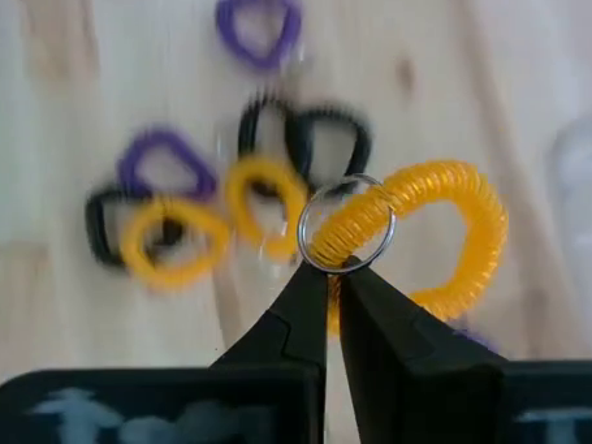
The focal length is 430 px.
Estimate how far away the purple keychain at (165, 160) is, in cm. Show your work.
Physical span ≈ 4.8 cm
Edge pixels: (124, 155), (208, 167)
Span in pixels = √((208 - 124)² + (167 - 155)²) = 85 px
Distance = focal length · physical span / span in pixels = 430 · 4.8 / 85 = 24.3 cm
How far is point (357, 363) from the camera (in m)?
0.082
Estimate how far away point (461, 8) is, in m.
0.244
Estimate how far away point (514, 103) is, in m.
0.238
